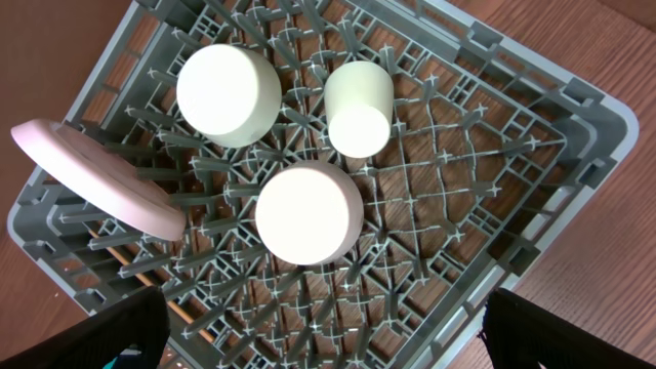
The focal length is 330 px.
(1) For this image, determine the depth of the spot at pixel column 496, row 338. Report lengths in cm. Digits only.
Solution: 8.9
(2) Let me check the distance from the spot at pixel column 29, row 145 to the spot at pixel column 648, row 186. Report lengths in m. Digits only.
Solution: 0.590
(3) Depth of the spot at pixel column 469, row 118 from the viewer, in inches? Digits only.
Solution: 13.2
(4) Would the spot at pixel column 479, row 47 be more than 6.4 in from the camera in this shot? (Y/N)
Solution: Y
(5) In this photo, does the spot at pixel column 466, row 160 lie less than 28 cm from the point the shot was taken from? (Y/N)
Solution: N
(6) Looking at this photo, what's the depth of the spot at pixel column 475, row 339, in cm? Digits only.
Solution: 38.8
